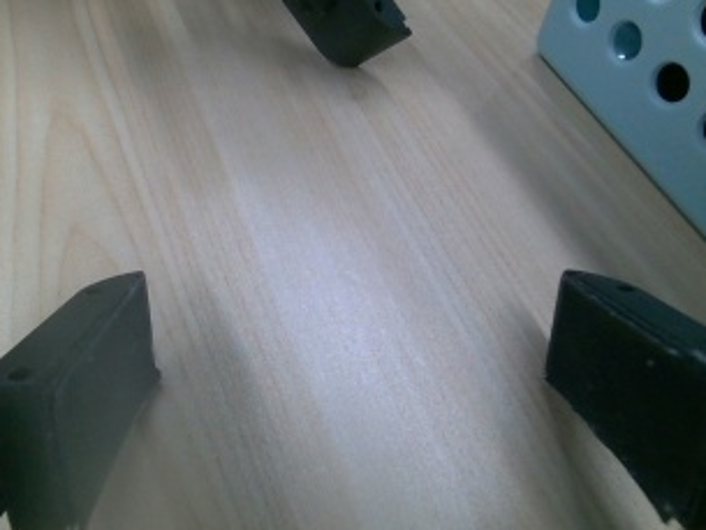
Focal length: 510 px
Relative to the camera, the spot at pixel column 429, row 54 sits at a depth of six inches.
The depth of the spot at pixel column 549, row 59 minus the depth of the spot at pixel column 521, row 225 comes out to one inch.
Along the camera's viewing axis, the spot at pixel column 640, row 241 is five inches out.
